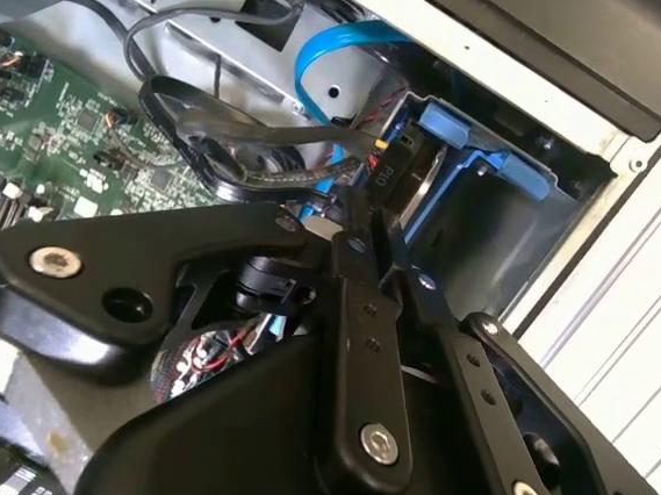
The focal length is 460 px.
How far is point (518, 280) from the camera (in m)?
0.16
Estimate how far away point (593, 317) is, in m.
0.32
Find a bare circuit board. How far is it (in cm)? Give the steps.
Pixel: (45, 142)
Endpoints: (43, 200), (109, 97)
Apparent size = sqrt((109 - 43)^2 + (200 - 97)^2) = 122 px
Real size ≈ 8.4 cm
Distance from the camera = focal length * real size / apparent size = 460 * 8.4 / 122 = 31.7 cm
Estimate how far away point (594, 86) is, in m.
0.13
